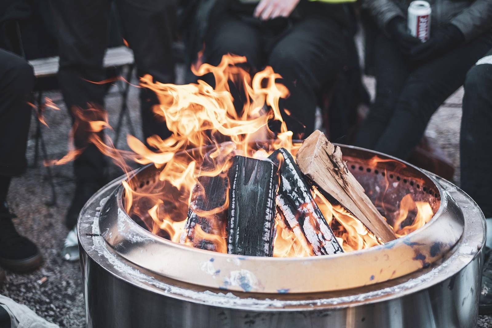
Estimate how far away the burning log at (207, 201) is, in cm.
260.7
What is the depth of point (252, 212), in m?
2.573
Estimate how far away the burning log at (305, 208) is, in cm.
258.9
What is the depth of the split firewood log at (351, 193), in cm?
263.2
